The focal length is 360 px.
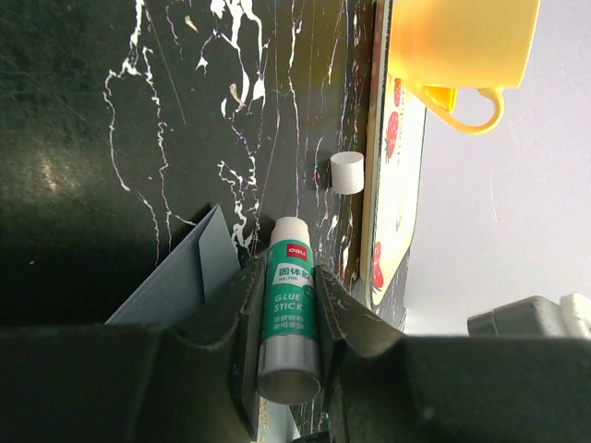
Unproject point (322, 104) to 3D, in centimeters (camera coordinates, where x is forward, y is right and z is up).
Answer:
(20.0, 1.4, 6.7)

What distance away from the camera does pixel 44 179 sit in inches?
2.83

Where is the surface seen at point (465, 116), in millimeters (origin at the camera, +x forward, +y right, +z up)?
(650, 307, 197)

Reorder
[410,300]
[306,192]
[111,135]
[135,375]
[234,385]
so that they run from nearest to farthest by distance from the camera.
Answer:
[135,375], [234,385], [111,135], [306,192], [410,300]

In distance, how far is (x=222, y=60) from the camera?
11.7cm

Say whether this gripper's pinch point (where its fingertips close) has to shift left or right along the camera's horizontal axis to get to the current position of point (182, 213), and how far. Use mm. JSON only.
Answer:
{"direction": "left", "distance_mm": 33}

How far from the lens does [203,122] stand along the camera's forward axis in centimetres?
11.3

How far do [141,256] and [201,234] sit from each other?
0.023m

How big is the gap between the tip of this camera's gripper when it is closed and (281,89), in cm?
7.8

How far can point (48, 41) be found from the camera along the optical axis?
0.228ft

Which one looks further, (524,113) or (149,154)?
(524,113)

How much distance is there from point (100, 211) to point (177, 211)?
0.026m

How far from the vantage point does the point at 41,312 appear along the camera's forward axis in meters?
0.075

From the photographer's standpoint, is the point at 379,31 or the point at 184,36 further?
the point at 379,31

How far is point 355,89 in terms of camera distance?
0.816ft

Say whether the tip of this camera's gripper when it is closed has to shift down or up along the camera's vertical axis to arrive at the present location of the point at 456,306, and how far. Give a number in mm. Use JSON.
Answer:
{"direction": "down", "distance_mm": 150}

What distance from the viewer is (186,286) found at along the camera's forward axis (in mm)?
113

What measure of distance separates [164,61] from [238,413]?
0.292 ft

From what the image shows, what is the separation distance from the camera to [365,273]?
307mm

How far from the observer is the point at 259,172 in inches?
5.85

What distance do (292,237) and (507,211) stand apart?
64.1cm

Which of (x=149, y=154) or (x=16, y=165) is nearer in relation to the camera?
(x=16, y=165)

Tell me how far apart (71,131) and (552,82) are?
2.412ft

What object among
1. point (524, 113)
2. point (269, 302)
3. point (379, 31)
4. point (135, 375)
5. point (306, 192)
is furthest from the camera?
point (524, 113)

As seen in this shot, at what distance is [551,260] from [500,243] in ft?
0.294

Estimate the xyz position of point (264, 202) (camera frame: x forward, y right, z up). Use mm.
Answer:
(155, -14, 10)

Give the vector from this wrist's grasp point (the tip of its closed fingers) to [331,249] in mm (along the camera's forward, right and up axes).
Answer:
(98, 25, 2)
